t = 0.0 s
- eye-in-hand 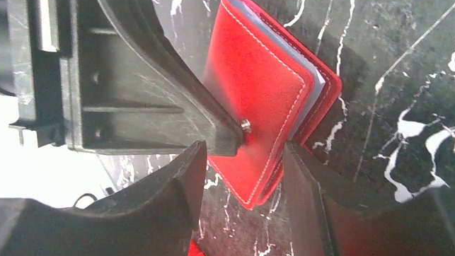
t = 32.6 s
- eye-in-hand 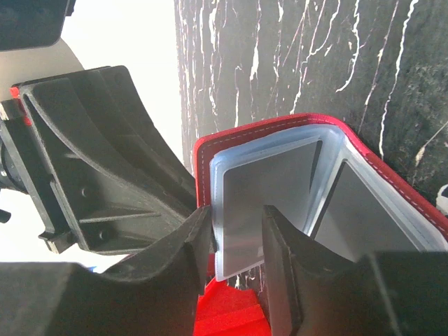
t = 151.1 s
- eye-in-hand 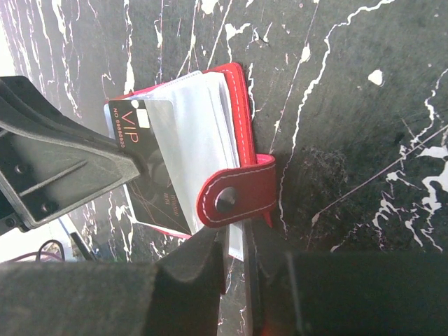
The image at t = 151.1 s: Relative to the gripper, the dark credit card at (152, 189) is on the left.
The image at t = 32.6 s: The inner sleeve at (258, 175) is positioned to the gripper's right.
